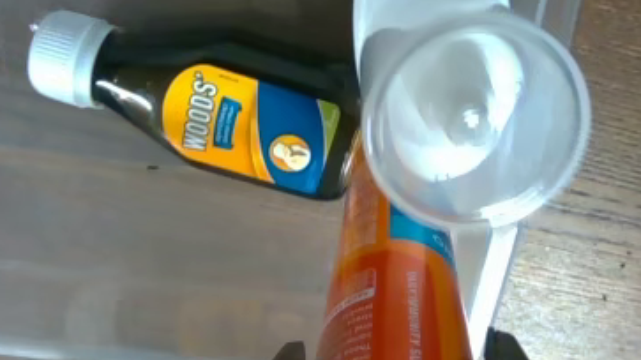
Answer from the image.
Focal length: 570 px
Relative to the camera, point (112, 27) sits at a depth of 20.1 centimeters.
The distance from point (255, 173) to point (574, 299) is 15.9 centimeters.
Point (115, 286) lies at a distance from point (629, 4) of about 24.9 centimeters.
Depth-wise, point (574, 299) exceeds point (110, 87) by 5.8 centimeters.
